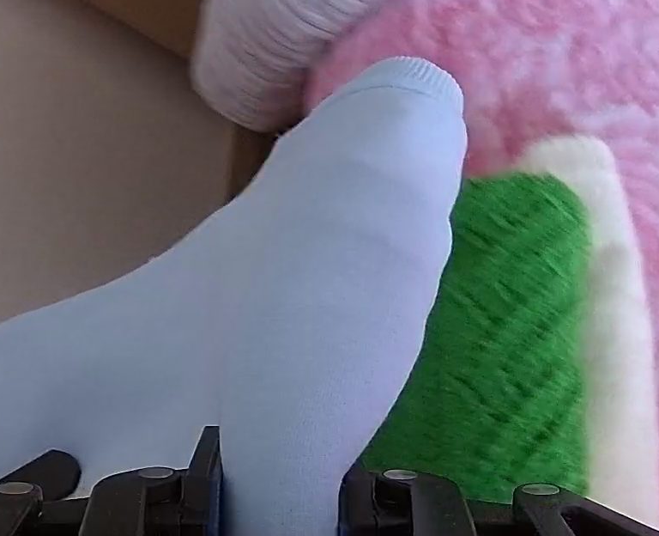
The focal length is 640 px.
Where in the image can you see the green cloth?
(510, 317)

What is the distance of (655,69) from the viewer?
297mm

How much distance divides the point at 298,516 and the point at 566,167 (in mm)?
231

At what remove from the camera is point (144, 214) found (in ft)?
4.76

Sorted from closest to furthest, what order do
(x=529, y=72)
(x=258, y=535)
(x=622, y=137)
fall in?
(x=258, y=535)
(x=622, y=137)
(x=529, y=72)

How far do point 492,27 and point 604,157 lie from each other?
145mm

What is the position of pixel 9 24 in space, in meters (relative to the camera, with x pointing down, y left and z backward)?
(-0.533, 0.676, -1.180)

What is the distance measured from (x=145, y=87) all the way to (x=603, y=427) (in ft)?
4.82

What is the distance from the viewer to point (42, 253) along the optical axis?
47.41 inches

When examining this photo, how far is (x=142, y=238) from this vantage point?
1434 millimetres

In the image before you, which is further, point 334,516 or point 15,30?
point 15,30

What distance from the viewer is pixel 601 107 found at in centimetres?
31.3

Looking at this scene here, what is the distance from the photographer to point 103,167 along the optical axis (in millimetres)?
1363

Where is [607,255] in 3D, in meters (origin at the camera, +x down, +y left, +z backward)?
(-0.006, -0.115, -0.248)

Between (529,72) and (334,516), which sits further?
(529,72)

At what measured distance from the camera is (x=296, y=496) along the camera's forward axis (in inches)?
4.12

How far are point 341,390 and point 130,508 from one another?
4.8 cm

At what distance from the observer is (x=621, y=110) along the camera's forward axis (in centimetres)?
30.4
